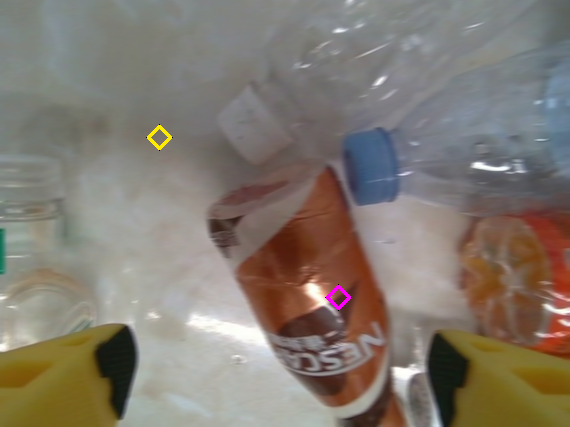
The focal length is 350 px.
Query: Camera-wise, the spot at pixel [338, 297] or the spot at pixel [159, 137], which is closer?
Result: the spot at pixel [338, 297]
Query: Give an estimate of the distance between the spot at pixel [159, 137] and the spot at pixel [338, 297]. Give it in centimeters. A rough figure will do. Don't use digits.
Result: twelve centimetres
